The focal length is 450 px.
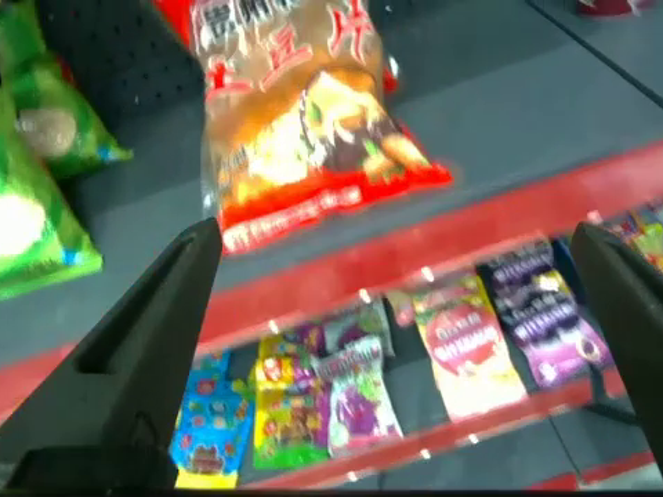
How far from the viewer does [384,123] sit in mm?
307

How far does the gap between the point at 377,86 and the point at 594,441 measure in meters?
0.90

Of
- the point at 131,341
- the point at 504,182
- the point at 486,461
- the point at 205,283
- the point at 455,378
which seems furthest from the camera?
the point at 486,461

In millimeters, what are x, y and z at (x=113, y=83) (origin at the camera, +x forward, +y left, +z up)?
(509, 233, 177)

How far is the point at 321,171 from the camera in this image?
0.32 meters

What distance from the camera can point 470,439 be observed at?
2.046ft

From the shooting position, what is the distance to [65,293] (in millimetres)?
378

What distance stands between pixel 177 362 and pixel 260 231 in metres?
0.24

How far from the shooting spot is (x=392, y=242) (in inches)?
12.10

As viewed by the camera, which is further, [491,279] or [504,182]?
[491,279]

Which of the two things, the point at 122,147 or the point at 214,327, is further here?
the point at 122,147

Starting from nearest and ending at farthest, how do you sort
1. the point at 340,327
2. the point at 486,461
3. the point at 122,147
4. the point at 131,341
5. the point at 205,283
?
the point at 131,341 → the point at 205,283 → the point at 122,147 → the point at 340,327 → the point at 486,461

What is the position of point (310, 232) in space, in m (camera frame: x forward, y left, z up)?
(0.330, 0.015, 0.011)

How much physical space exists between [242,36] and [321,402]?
1.653 ft

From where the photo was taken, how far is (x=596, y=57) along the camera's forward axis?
0.37 metres

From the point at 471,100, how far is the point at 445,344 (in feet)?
1.26

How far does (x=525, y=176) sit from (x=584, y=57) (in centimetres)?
15.3

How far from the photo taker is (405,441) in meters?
0.62

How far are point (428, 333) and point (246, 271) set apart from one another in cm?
40.9

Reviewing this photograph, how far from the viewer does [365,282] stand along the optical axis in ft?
1.05

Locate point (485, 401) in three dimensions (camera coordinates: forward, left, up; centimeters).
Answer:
(61.0, -21.2, -21.1)

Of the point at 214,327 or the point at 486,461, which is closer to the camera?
the point at 214,327

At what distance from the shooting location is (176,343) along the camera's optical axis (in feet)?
0.32
